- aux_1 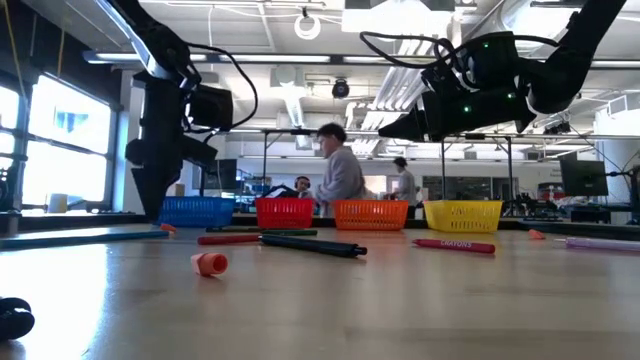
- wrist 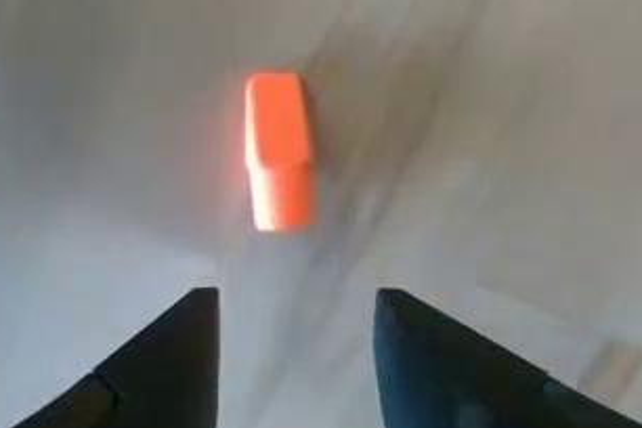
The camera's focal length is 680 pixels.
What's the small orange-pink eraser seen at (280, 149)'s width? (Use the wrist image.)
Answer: 1.1 centimeters.
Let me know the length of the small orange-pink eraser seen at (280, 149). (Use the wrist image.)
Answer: 2.5 centimeters.
